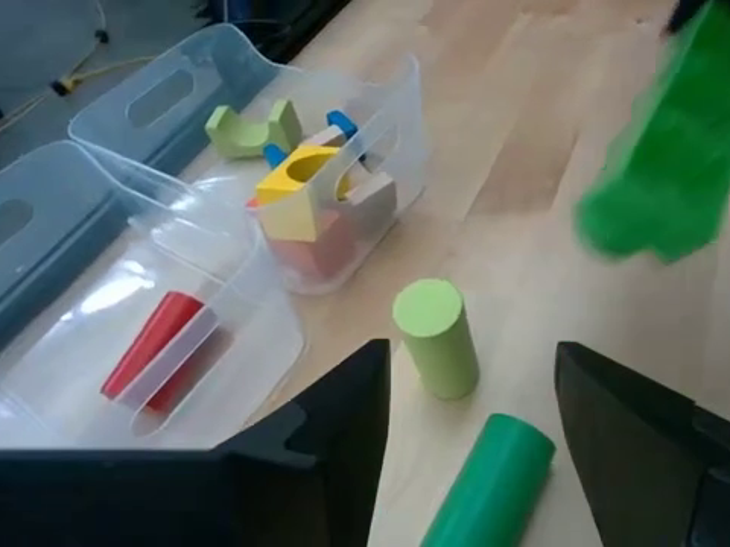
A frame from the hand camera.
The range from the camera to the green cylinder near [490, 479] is 18.1 cm.
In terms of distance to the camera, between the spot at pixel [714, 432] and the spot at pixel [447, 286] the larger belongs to the spot at pixel [447, 286].
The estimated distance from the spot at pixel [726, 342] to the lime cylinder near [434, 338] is 14.6 cm.
